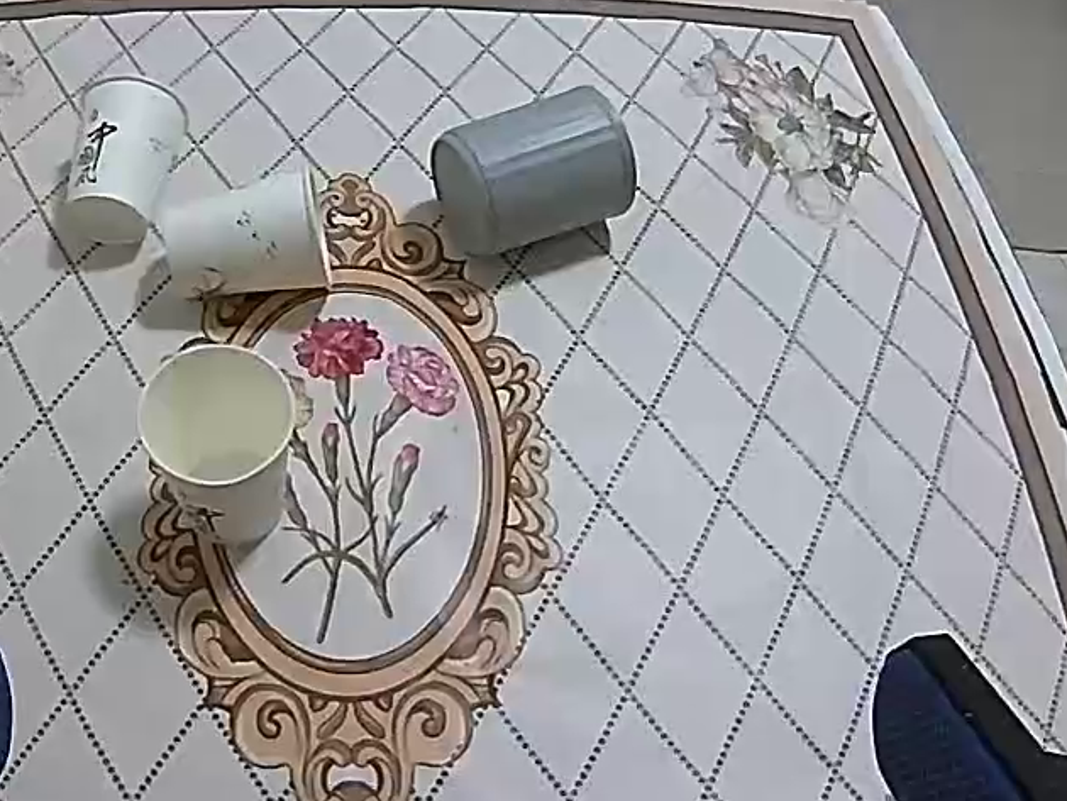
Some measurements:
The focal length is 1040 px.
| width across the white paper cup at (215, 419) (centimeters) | 7.0 |
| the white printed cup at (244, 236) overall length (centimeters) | 9.4 |
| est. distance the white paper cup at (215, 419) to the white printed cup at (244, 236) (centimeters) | 13.4 |
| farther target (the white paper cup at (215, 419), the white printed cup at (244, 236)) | white printed cup |
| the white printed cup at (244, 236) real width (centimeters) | 5.9 |
